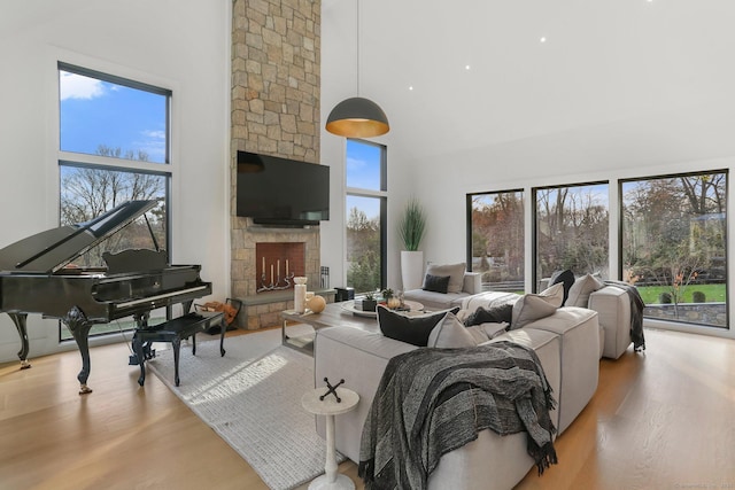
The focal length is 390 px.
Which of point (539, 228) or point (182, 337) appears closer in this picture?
point (182, 337)

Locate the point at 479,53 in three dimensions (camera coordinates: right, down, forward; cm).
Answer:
(163, -280, 566)

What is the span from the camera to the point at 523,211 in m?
6.79

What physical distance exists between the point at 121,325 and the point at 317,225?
120 inches

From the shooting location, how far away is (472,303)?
4.95 m

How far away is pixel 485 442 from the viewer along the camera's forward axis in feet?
5.24

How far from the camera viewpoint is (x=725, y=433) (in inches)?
99.1

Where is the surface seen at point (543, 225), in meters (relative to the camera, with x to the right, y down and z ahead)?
(2.98, -0.33, 6.55)

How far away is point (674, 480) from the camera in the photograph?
2.04 meters

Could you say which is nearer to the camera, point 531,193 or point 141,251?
point 141,251

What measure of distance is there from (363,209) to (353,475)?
5.82m

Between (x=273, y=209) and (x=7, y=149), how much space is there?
296 centimetres

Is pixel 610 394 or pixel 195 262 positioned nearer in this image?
pixel 610 394

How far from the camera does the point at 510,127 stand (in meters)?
6.46

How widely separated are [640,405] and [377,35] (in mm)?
5822

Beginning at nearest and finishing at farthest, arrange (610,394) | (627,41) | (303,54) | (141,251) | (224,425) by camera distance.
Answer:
(224,425)
(610,394)
(141,251)
(627,41)
(303,54)

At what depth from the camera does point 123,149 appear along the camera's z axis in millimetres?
4801

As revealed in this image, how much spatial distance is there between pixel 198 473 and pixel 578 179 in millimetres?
6122

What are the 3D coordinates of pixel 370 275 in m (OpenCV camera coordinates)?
(0.06, 0.62, 7.71)

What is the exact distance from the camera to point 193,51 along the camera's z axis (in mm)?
5250

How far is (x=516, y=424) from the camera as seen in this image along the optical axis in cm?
172

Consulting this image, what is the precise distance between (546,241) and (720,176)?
2.33 metres

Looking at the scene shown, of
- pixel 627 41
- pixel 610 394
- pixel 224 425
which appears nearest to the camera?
pixel 224 425
